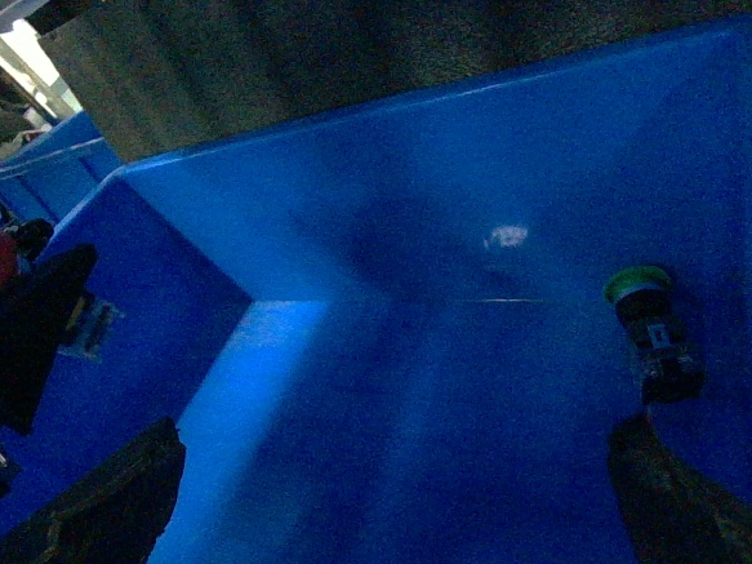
Input: how far forward must the claw go to be level with the green cap at (636, 276)
No need to be exact. Use a full sentence.
Output: Along the tool axis, the green cap at (636, 276) sits beyond the tool tip by 0.20 m.
Input: What's the left-right separation from the fingertips to the green cap at (636, 276)? No need to be exact. Use a full sentence.
Output: The arm's lateral step to align the jaws with the green cap at (636, 276) is 0.16 m to the right.
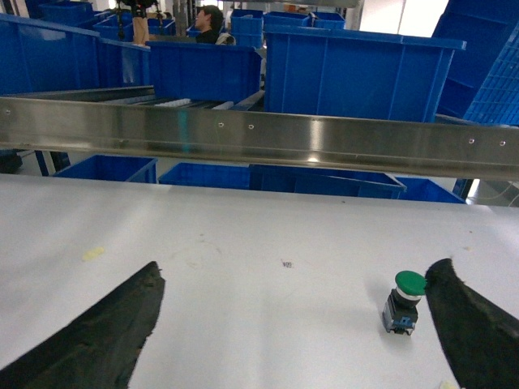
Input: how far forward must the claw go to be level with the green button at (409, 281)
No need to be exact. Use a full sentence.
Output: Along the tool axis, the green button at (409, 281) sits beyond the tool tip by 0.19 m.
Input: What's the left-right separation from the fingertips to the green button at (409, 281)? No need to be exact. Use a full sentence.
Output: The arm's lateral step to align the jaws with the green button at (409, 281) is 0.16 m to the right.
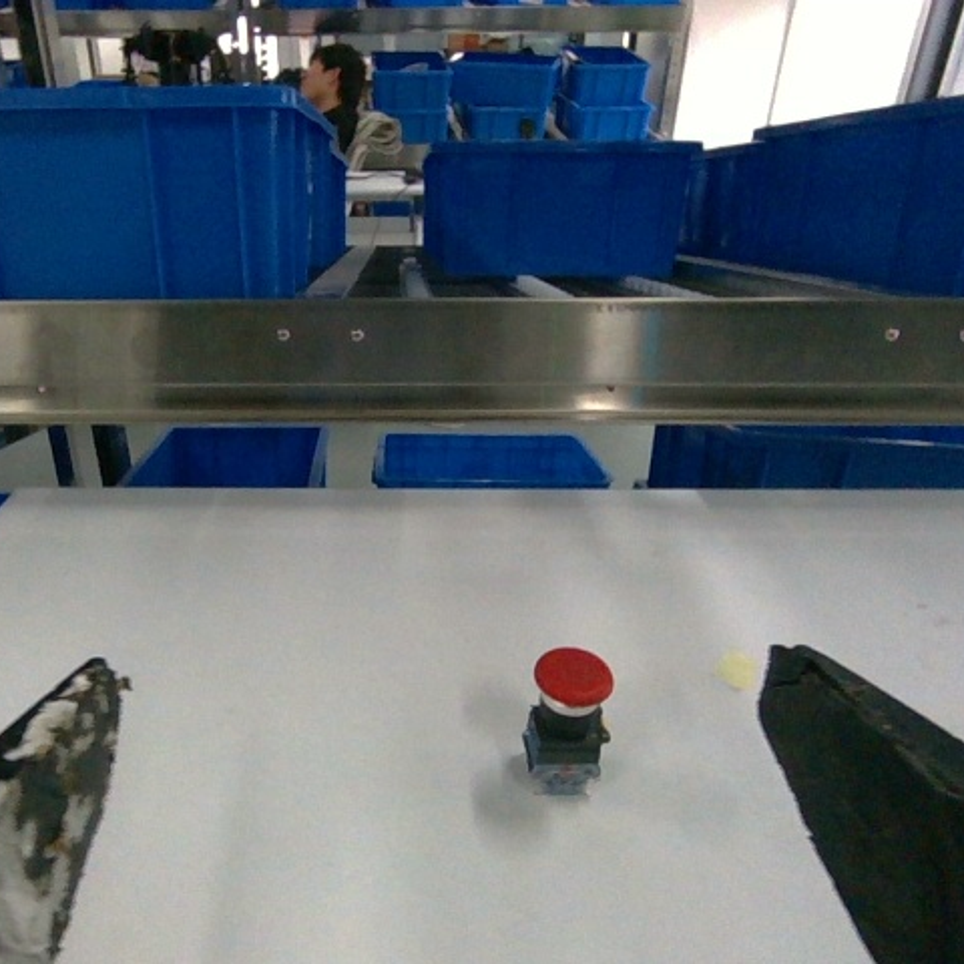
Input: how far forward must the claw go to be level with the red button at (571, 677)
No need to be exact. Use a full sentence.
Output: Along the tool axis, the red button at (571, 677) sits beyond the tool tip by 0.22 m.
Input: What's the left-right separation from the fingertips to the red button at (571, 677)? No need to be exact. Use a full sentence.
Output: The arm's lateral step to align the jaws with the red button at (571, 677) is 0.09 m to the right.
